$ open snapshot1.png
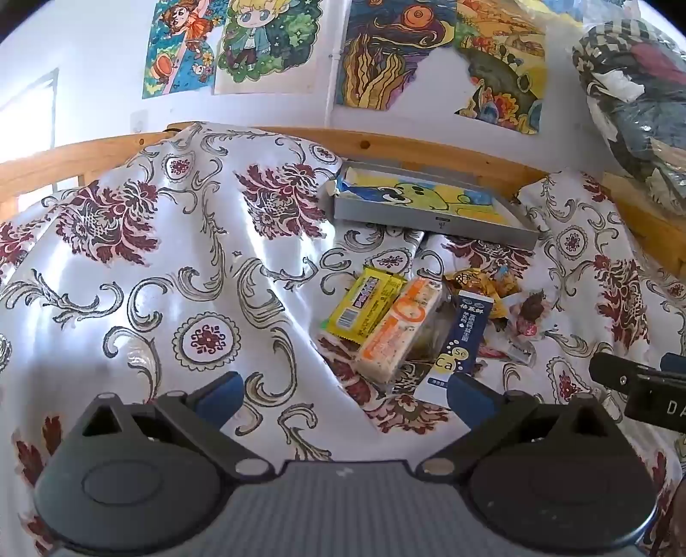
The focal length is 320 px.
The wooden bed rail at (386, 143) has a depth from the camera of 0.636 m.
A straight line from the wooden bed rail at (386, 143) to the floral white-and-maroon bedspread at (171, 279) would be 0.536 m long.
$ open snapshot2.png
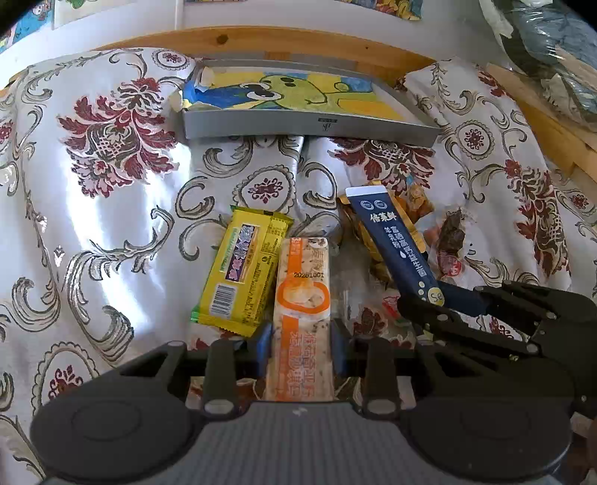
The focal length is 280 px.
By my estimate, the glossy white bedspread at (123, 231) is 0.209 m from the camera.
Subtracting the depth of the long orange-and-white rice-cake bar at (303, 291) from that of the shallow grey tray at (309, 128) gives 0.141 m.
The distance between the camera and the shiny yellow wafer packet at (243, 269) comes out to 0.219 m.
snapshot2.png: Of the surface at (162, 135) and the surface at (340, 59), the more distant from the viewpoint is the surface at (340, 59).
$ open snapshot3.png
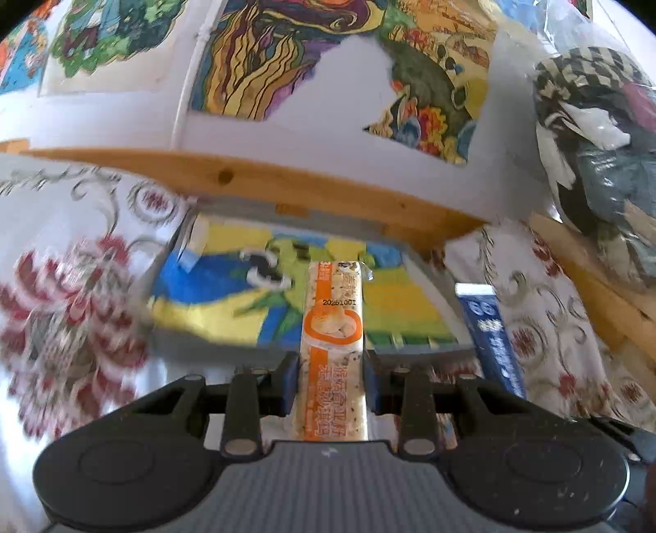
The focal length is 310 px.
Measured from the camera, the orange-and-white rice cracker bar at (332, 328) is 0.156 m away.
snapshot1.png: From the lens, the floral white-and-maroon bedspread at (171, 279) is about 0.306 m away.
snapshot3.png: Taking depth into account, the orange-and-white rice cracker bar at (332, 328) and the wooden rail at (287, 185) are 0.321 m apart.
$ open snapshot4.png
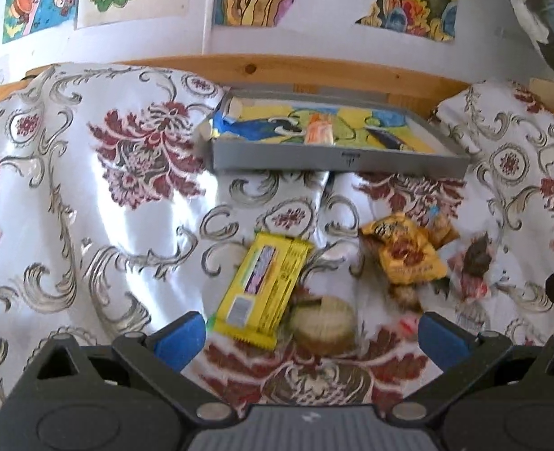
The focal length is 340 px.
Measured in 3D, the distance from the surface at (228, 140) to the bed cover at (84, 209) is 0.184 m.
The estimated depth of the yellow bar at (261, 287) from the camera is 0.275 m.
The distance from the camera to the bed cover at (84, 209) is 0.262 m.
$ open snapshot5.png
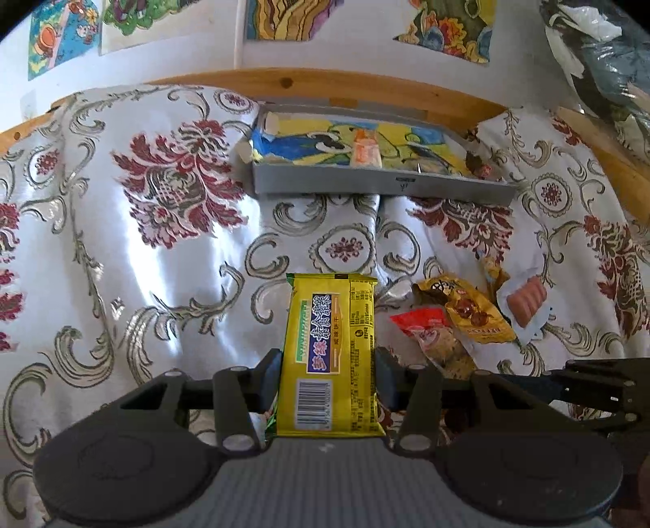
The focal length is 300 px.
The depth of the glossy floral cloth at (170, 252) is 0.238 m.
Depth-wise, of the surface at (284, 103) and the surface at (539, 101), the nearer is the surface at (284, 103).
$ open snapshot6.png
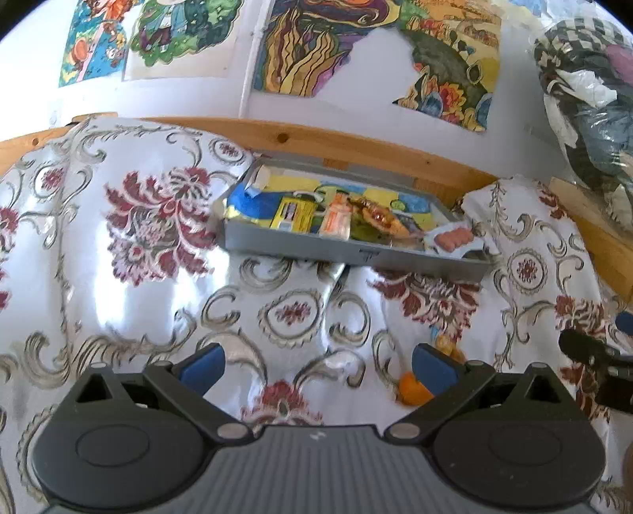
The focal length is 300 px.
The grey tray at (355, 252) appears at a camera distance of 0.337 m.
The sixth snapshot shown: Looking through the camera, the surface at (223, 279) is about 0.323 m away.
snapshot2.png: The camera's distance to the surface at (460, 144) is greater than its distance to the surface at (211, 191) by 0.090 m.
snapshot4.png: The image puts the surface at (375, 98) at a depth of 0.602 m.
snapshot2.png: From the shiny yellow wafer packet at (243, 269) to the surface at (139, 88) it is 0.285 m.
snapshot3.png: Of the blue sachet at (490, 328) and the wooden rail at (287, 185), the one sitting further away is the wooden rail.
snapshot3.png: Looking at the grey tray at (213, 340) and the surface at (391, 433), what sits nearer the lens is the grey tray at (213, 340).
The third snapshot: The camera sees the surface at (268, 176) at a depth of 0.408 m.
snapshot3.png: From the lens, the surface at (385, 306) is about 0.391 m away.
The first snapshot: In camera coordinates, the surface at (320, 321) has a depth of 0.344 m.
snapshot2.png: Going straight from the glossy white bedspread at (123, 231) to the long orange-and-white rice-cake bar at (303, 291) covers 0.170 m.
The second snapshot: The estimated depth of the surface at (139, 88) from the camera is 0.262 m.
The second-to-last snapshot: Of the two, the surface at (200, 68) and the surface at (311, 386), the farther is the surface at (200, 68).
